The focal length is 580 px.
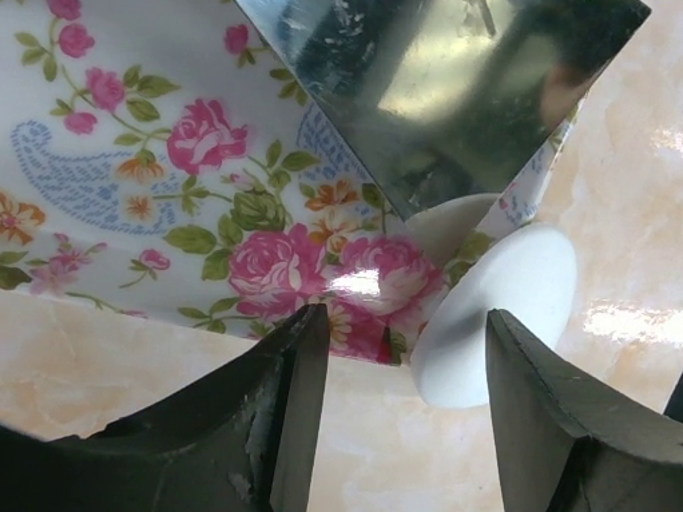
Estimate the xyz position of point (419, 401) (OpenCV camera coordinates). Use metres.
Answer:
(0.027, 0.049, 0.194)

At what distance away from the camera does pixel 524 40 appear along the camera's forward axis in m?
0.109

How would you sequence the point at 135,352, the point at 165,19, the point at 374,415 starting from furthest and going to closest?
the point at 374,415 > the point at 135,352 > the point at 165,19

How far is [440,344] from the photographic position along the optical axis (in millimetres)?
151

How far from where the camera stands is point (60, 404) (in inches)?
6.95

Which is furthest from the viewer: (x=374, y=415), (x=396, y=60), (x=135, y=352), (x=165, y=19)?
(x=374, y=415)

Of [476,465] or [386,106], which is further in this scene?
[476,465]

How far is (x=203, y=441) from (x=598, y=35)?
0.104 m

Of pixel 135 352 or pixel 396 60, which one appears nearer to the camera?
pixel 396 60

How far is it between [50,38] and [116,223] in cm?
4.6

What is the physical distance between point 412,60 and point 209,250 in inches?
3.22

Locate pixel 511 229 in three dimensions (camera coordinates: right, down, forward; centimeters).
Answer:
(4.7, -0.7, 15.7)

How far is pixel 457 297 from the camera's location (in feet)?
0.483

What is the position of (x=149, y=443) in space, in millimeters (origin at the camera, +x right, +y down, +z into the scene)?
(-21, 21, 66)

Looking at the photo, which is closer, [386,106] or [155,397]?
[386,106]

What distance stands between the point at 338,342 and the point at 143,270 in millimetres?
57

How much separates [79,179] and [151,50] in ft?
0.122

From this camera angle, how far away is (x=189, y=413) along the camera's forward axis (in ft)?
0.267

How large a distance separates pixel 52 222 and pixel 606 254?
0.163 metres

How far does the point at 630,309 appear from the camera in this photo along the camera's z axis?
0.633 feet

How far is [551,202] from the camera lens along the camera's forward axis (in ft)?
0.570

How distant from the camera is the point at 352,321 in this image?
170 mm

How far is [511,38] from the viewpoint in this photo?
0.355ft
